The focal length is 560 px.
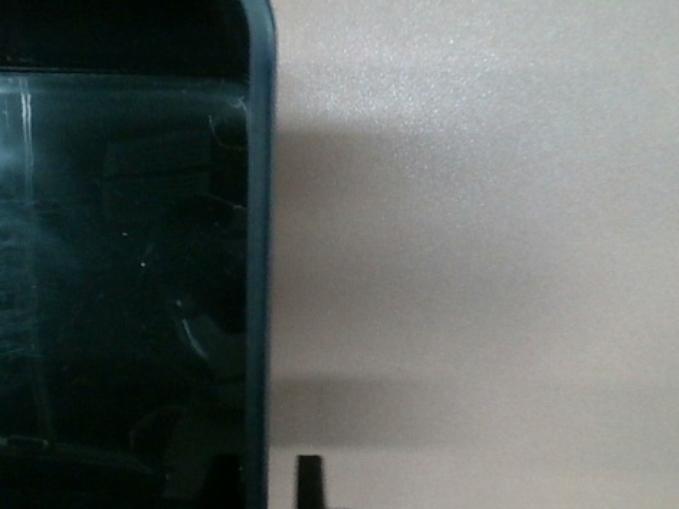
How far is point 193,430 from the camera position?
186 millimetres

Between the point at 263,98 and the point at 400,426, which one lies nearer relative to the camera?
the point at 263,98

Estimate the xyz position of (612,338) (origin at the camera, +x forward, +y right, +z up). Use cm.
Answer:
(18.9, 9.1, -2.8)

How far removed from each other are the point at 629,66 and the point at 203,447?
0.18 meters

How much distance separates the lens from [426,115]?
0.565ft

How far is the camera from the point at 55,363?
0.18 meters

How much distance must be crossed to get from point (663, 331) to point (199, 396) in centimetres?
15.6

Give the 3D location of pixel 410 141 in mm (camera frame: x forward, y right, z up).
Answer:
(174, 21, 34)

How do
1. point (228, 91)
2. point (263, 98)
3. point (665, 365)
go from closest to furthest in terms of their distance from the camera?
point (263, 98), point (228, 91), point (665, 365)

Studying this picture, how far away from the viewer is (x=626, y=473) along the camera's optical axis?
20.0 centimetres

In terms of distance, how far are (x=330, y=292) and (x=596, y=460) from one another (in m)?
0.11

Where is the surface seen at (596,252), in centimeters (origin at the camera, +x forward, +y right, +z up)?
(18.3, 8.2, 0.0)

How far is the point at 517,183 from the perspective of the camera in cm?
17.7

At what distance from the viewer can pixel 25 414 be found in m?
0.18

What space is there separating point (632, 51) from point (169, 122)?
13.7 cm

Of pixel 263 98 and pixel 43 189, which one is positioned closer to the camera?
pixel 263 98

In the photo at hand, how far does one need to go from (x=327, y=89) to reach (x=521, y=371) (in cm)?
11.3

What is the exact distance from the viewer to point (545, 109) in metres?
0.17

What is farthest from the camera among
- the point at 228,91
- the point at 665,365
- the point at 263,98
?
the point at 665,365

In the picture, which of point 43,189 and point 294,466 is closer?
point 43,189

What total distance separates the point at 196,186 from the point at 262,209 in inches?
3.34

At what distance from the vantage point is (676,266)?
0.605 ft

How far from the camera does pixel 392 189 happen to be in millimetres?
177
